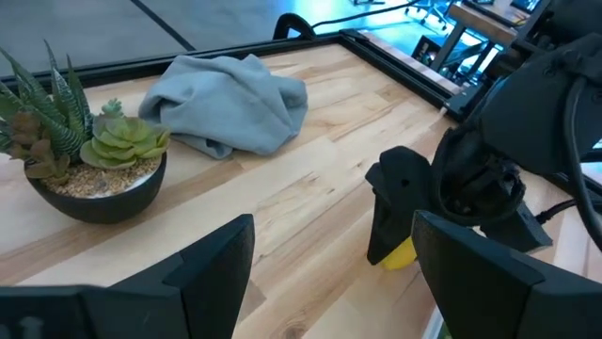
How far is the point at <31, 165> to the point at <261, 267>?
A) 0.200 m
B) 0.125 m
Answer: A)
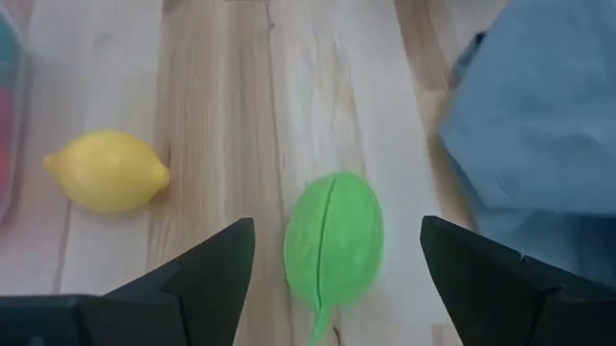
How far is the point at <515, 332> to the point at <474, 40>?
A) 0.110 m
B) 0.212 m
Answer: B)
